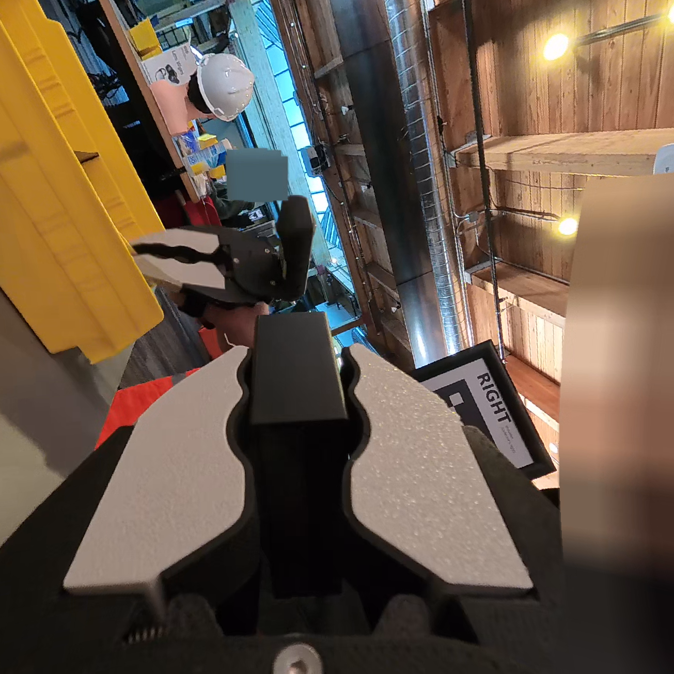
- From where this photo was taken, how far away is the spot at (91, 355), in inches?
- 12.8 inches.
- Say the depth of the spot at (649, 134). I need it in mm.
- 2847 millimeters.
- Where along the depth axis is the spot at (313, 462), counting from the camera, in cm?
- 10.1 centimeters.
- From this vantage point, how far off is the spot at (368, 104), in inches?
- 166.7 inches.
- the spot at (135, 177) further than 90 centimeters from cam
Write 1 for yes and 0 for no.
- 0
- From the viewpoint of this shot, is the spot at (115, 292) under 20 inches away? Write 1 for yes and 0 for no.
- 1
